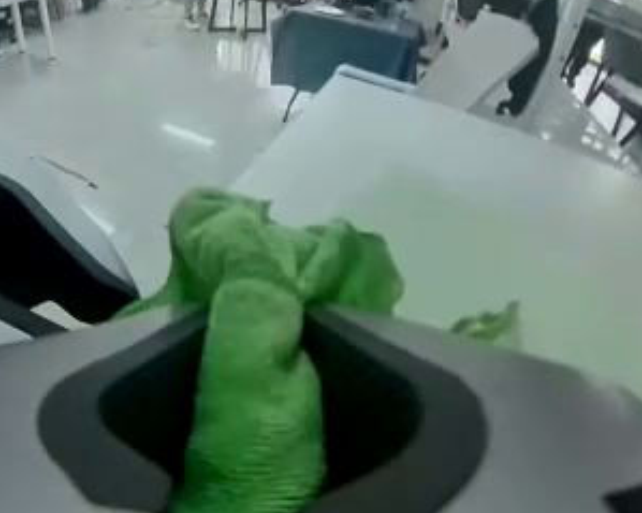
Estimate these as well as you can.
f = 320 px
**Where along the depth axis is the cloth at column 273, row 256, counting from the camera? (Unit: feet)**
0.3 feet or so.

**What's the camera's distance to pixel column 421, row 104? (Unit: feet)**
1.4 feet, roughly.

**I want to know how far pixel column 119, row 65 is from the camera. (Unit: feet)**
It's about 6.4 feet away.

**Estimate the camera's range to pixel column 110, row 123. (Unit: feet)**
Somewhere near 5.0 feet.

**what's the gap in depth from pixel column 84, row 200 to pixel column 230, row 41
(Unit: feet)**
About 4.5 feet.

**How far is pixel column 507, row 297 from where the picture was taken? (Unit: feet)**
Maybe 0.8 feet.

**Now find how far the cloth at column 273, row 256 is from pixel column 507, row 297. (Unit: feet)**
That's roughly 0.7 feet.

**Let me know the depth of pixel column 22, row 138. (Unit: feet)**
That's 4.2 feet.

